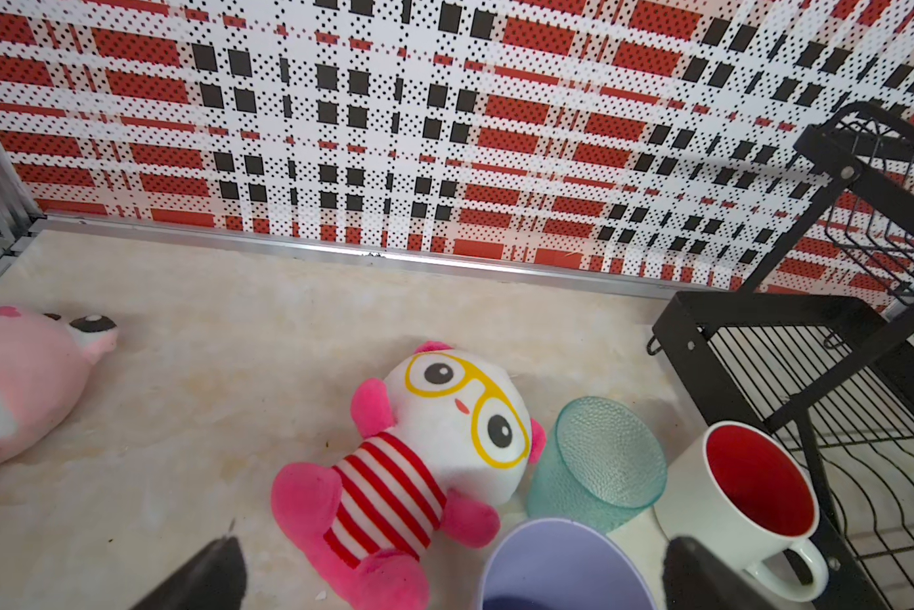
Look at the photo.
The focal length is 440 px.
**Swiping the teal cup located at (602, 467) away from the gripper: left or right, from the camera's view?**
right

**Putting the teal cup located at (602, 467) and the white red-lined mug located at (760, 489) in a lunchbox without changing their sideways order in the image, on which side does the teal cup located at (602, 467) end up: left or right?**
left

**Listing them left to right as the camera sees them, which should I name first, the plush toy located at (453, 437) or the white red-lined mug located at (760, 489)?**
the plush toy

